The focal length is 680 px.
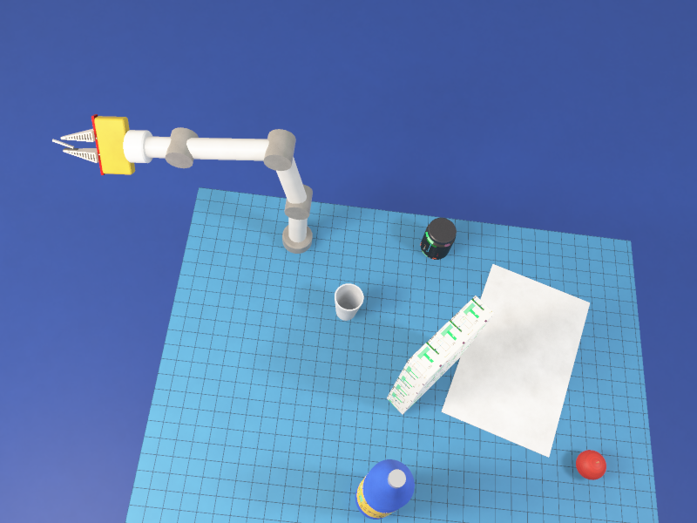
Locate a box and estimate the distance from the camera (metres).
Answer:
(439, 354), 1.280 metres

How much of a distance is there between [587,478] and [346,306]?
65.8 cm

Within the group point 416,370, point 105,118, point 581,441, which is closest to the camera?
point 416,370

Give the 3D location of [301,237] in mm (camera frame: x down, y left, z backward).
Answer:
(-58, 115, -1633)

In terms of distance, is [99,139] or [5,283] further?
[5,283]

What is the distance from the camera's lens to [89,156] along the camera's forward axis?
4.561ft

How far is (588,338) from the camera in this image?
1649mm

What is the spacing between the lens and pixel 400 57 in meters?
2.85

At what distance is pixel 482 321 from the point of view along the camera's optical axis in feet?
4.32

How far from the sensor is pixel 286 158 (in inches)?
51.57

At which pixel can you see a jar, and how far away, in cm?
(438, 238), 162.1 cm

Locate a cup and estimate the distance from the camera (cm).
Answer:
(348, 301), 162.1 cm

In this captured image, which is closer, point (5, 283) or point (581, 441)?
point (581, 441)

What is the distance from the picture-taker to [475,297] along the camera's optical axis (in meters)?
1.34

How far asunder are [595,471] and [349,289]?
2.185 ft

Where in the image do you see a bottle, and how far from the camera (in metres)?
(384, 489), 1.196 metres

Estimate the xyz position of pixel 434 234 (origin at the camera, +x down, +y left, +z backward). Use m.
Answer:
(-0.066, -0.206, -1.625)

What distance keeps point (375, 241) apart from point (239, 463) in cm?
62.7

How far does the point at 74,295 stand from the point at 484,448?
4.883 ft

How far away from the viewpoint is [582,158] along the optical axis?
8.902ft

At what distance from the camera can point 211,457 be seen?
1456 millimetres
